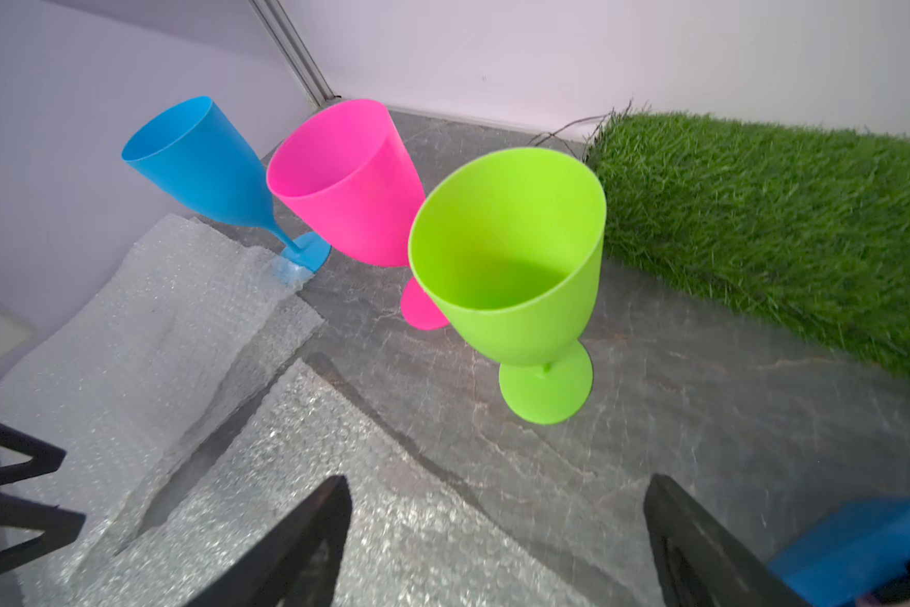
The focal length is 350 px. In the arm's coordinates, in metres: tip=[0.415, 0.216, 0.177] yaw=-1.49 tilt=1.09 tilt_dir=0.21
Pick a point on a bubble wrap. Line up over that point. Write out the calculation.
Bubble wrap: at (431, 562)
Where the gripper would land: (555, 538)
Offset right in the image ~ -0.083 m
Offset up in the image ~ -0.013 m
Image right, in the arm's axes = (cos(yaw), sin(yaw)) = (cos(-1.49), sin(-1.49)) = (0.081, -0.997)
Image up, in the arm's axes = (-sin(yaw), cos(yaw)) = (0.997, 0.081)
Move = offset right * image right + offset up * image up = -0.083 * (0.081, -0.997) + (-0.013) * (0.997, 0.081) = (-0.020, 0.082) m
Goal = tip + move = (0.415, 0.216) + (-0.020, 0.082) = (0.395, 0.298) m
Length of the move = sqrt((-0.020)**2 + 0.082**2) = 0.084 m
Already lined up (within 0.02 m)? 0.084 >= 0.02, so no
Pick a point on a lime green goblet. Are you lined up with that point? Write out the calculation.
Lime green goblet: at (507, 230)
Where the gripper would land: (555, 538)
Offset right in the image ~ -0.002 m
Offset up in the image ~ 0.129 m
Image right, in the arm's axes = (cos(yaw), sin(yaw)) = (cos(-1.49), sin(-1.49)) = (0.081, -0.997)
Image up, in the arm's axes = (-sin(yaw), cos(yaw)) = (0.997, 0.081)
Move = offset right * image right + offset up * image up = -0.002 * (0.081, -0.997) + 0.129 * (0.997, 0.081) = (0.128, 0.012) m
Goal = tip + move = (0.415, 0.216) + (0.128, 0.012) = (0.543, 0.228) m
Length of the move = sqrt(0.128**2 + 0.012**2) = 0.129 m
Lined up (within 0.02 m)? 0.129 >= 0.02, so no
